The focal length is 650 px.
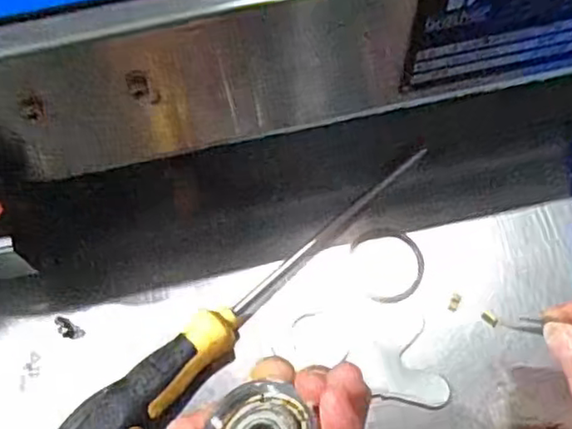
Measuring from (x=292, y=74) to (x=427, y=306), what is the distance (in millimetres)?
170

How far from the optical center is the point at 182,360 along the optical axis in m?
0.31

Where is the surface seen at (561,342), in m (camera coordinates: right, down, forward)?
(0.111, 0.052, 0.261)

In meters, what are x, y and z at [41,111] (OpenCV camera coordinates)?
(-0.135, -0.056, 0.358)

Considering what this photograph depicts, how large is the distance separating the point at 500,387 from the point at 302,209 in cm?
15.0

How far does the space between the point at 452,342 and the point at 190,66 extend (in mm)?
219

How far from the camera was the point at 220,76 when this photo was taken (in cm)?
40.0

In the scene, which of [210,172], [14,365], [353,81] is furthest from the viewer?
[353,81]

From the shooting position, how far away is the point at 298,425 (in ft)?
0.81

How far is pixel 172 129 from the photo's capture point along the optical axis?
1.260 ft

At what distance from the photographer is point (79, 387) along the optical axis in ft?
1.07

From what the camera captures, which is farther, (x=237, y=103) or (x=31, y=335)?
(x=237, y=103)

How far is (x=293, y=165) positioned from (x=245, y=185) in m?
0.03

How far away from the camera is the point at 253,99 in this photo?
16.06 inches

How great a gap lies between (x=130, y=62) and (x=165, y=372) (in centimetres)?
18.2

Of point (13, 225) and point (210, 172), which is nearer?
point (13, 225)

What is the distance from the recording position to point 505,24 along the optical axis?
0.903 ft

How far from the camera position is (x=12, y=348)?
32.5 cm

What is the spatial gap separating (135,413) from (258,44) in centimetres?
23.3

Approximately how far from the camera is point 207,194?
14.78 inches

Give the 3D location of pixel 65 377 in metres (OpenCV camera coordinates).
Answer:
(-0.115, 0.084, 0.327)

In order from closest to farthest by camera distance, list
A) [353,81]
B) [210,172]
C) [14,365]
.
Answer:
[14,365], [210,172], [353,81]

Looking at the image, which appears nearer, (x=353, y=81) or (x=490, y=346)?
(x=490, y=346)
